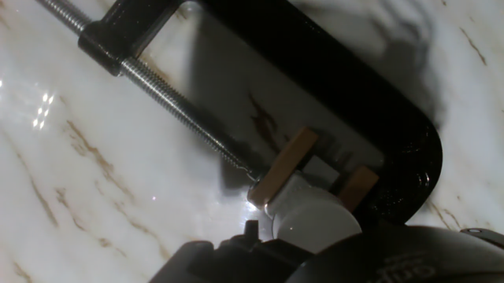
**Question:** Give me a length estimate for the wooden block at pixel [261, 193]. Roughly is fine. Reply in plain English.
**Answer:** I make the wooden block at pixel [261, 193] about 7 cm.

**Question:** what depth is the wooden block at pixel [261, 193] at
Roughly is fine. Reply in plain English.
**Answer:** The depth is 28 cm.

